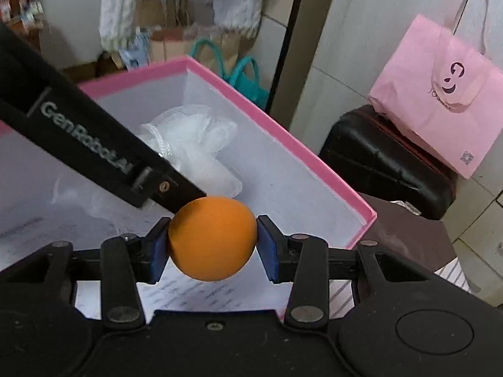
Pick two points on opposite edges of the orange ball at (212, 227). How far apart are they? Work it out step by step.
Real size ~ 3.5 cm
Edges: (212, 197), (212, 281)
Size in the image = 281 - 197 = 84 px
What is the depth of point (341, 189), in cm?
18.8
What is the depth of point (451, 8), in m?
0.52
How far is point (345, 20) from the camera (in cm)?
75.2
